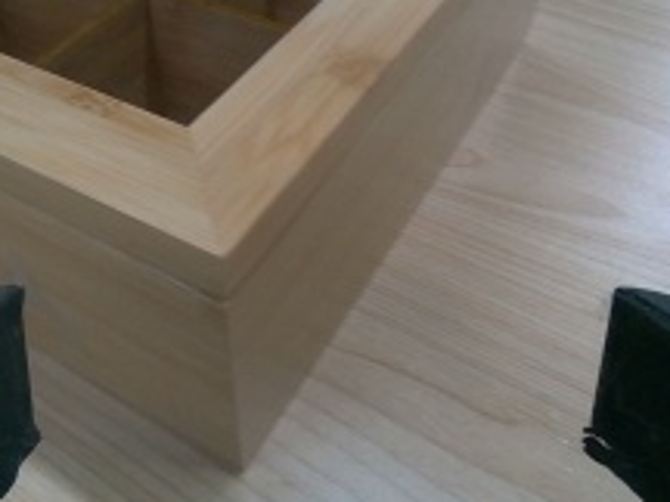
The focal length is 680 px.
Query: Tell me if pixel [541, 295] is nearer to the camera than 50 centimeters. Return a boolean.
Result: True
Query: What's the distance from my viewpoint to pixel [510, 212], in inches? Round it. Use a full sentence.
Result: The z-distance from the camera to pixel [510, 212] is 9 inches.
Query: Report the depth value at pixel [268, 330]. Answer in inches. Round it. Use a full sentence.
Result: Pixel [268, 330] lies at roughly 6 inches from the camera.
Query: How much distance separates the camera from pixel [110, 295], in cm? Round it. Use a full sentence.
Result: From where the picture was taken, pixel [110, 295] is about 14 centimeters away.
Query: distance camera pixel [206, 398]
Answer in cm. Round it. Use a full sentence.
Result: The depth of pixel [206, 398] is 15 centimeters.
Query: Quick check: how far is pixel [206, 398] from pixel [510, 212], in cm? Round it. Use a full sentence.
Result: The direct distance between pixel [206, 398] and pixel [510, 212] works out to 13 centimeters.
